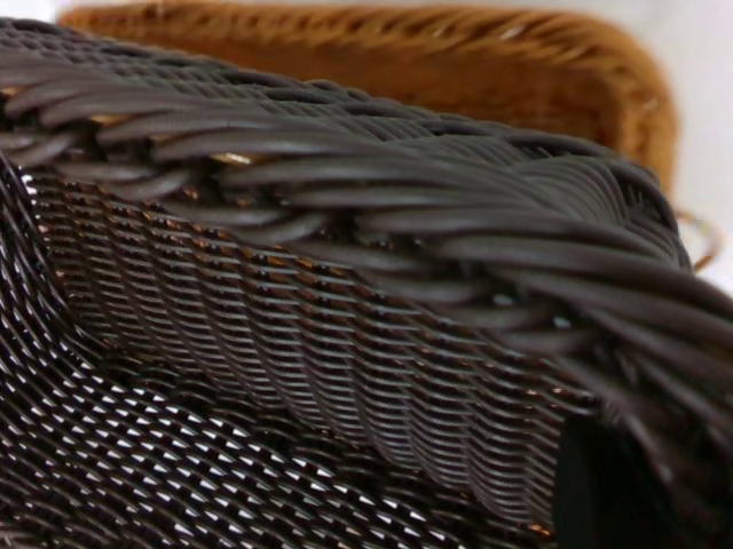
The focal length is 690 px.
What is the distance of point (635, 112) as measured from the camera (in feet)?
0.985

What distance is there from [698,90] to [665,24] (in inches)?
1.19

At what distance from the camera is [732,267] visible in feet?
0.995

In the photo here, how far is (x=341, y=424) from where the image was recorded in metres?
0.265

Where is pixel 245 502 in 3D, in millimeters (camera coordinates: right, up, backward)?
(-45, -87, -272)

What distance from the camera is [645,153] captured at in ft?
0.990

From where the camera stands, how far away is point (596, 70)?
0.985 feet

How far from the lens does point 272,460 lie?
28.5cm

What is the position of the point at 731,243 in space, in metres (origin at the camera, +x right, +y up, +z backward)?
(0.158, 0.016, -0.300)

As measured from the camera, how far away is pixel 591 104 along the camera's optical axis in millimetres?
306

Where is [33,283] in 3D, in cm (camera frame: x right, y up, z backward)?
(-14.8, -0.1, -31.9)

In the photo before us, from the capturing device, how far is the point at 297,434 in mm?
288

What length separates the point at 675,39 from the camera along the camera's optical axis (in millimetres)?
288
